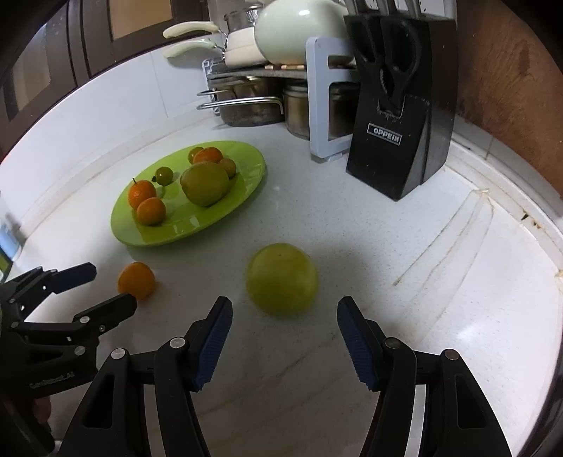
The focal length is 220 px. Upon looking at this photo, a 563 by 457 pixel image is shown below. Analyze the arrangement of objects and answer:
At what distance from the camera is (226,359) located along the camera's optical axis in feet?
0.429

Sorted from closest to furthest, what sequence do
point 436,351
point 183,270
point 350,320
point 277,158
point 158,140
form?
point 350,320 < point 436,351 < point 183,270 < point 277,158 < point 158,140

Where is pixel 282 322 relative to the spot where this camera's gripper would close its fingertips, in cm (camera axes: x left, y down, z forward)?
(0.3, 2.1, 1.8)

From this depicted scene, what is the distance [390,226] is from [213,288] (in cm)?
17.5

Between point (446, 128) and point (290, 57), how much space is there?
0.725 ft

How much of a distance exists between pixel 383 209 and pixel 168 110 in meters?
0.552

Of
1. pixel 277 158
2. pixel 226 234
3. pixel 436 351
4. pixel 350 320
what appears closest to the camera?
pixel 350 320

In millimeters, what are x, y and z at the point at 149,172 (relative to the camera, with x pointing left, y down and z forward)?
(218, -112, 288)

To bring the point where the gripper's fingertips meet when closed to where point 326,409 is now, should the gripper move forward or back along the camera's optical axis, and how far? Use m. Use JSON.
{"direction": "back", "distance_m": 0.025}

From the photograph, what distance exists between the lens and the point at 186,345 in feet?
0.235

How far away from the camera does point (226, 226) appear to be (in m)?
0.214

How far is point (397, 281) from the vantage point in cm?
15.9

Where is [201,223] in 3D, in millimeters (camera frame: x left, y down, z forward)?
(79, -18, 194)

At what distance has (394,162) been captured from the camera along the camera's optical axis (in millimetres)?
196

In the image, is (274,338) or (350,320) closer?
(350,320)

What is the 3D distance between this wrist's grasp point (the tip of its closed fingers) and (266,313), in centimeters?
3.1

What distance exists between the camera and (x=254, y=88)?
333 mm

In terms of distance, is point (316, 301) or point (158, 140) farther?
point (158, 140)

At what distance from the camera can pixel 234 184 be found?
24.2 centimetres

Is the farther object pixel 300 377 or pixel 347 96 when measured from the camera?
pixel 347 96

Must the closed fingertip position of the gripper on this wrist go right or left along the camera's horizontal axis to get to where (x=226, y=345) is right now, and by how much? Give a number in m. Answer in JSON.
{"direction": "left", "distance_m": 0.043}

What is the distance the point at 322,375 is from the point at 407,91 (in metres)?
0.241

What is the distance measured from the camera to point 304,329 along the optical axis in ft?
0.467

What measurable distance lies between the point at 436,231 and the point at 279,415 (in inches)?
8.66

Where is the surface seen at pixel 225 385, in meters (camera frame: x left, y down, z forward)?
(0.040, 0.097, 0.118)

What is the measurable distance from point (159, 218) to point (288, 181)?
0.513 feet

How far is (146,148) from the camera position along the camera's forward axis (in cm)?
42.1
